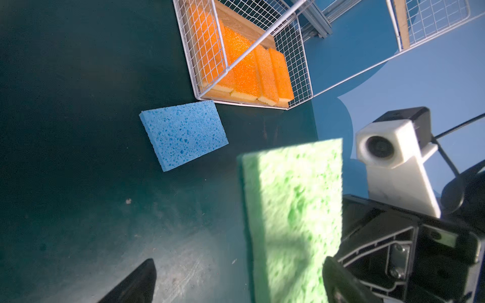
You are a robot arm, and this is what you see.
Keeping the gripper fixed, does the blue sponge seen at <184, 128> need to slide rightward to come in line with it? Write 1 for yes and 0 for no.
1
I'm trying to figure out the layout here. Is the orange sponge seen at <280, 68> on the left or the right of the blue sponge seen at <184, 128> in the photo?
right
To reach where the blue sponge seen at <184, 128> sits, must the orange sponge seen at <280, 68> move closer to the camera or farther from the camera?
closer
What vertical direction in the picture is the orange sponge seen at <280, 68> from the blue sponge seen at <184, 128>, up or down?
up
